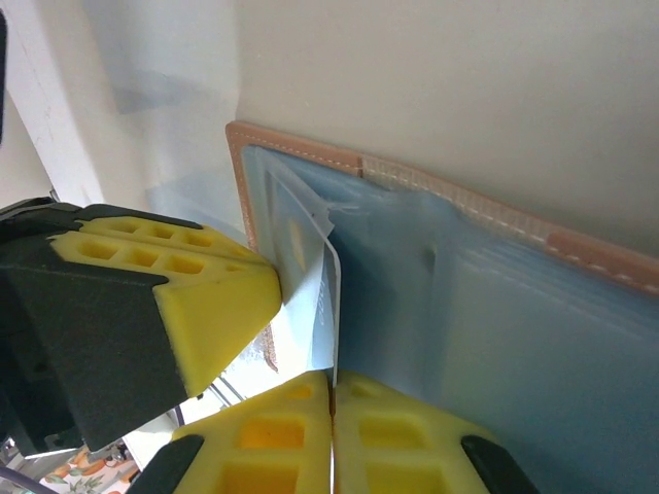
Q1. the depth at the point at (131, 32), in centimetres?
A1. 15.4 centimetres

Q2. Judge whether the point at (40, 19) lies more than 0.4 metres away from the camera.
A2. Nope

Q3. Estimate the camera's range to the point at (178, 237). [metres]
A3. 0.137 metres

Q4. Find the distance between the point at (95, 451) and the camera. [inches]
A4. 4.6 inches

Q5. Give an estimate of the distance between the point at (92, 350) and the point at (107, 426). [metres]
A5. 0.026 metres

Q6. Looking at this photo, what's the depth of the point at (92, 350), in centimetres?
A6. 10.5 centimetres

